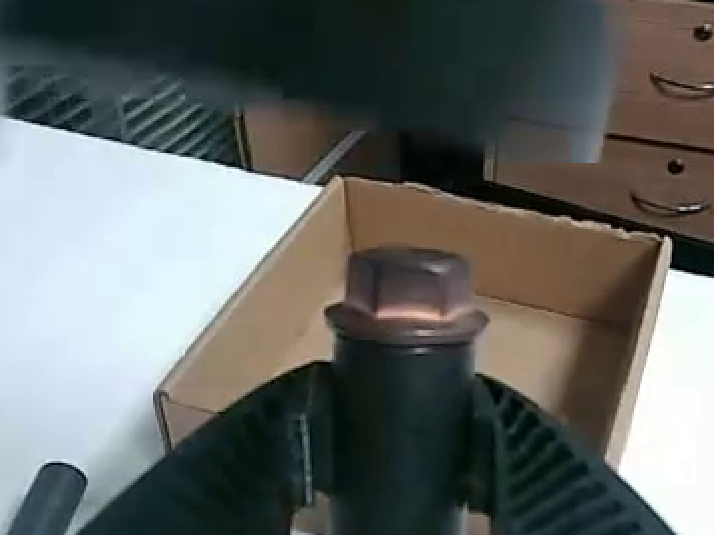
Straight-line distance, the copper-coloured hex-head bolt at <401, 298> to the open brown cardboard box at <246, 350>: 27.0 cm.
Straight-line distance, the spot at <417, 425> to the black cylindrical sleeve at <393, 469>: 0.7 cm.
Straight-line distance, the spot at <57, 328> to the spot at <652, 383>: 27.1 cm.
